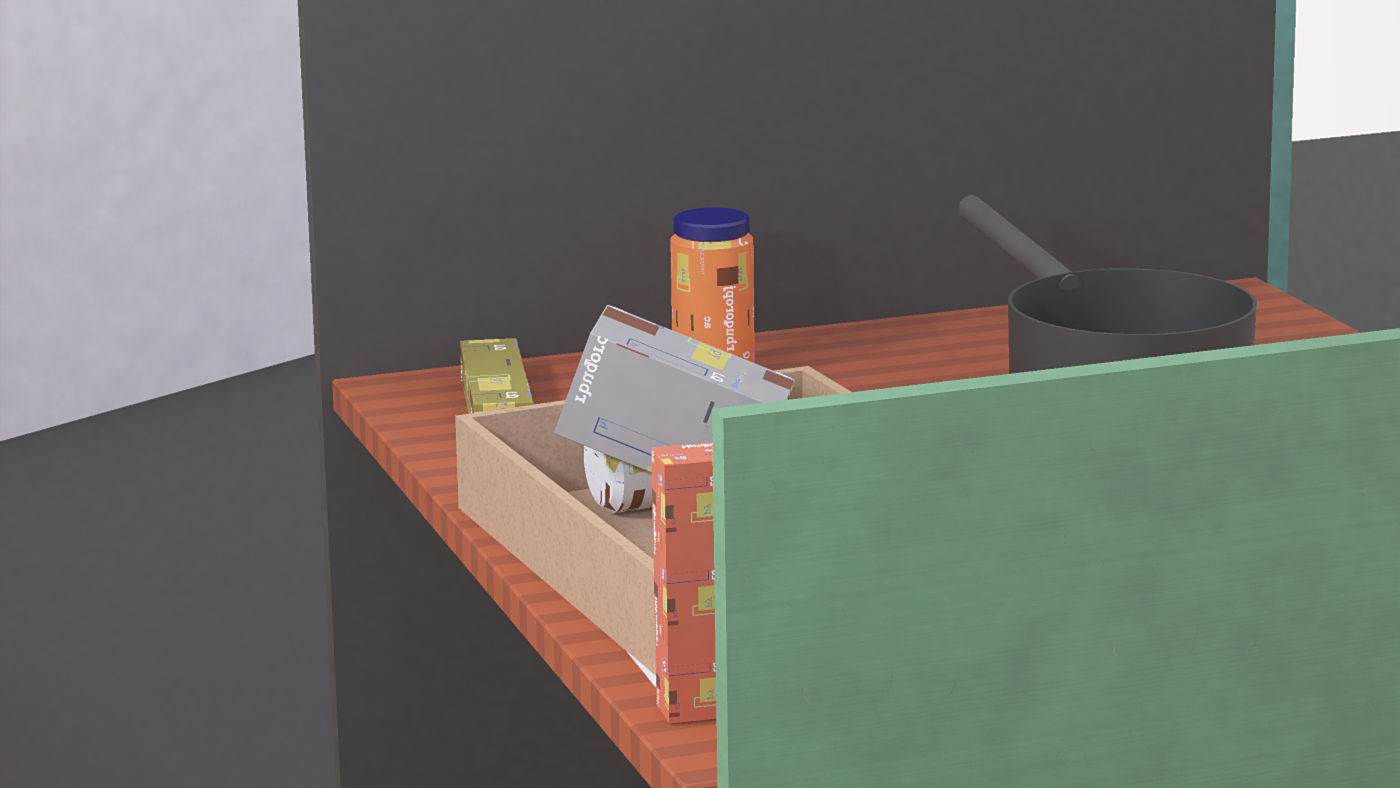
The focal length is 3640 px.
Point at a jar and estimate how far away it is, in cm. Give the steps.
Position in the image: (714, 279)
Edges: (671, 285), (753, 284)
Apparent size = √((753 - 671)² + (285 - 284)²) = 82 px
Physical size ≈ 7.0 cm
Depth = focal length · physical size / apparent size = 3640 · 7.0 / 82 = 310.7 cm
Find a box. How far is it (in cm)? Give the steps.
Position in the image: (655, 389)
Edges: (647, 470), (698, 341)
Apparent size = √((698 - 647)² + (470 - 341)²) = 139 px
Physical size ≈ 10.5 cm
Depth = focal length · physical size / apparent size = 3640 · 10.5 / 139 = 275.0 cm
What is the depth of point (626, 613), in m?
2.51
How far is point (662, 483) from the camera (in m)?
2.35
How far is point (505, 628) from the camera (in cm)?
327.8
